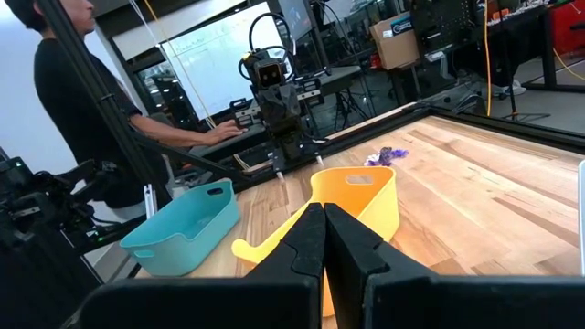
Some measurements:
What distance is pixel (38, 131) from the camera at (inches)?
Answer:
approximately 94.6 inches
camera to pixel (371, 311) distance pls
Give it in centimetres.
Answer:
approximately 5.6 centimetres
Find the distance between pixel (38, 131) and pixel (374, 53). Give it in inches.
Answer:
approximately 116.4 inches
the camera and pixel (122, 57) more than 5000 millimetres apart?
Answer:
no
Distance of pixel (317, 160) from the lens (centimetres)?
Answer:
approximately 75.6 centimetres
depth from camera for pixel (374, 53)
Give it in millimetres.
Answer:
approximately 2731 millimetres
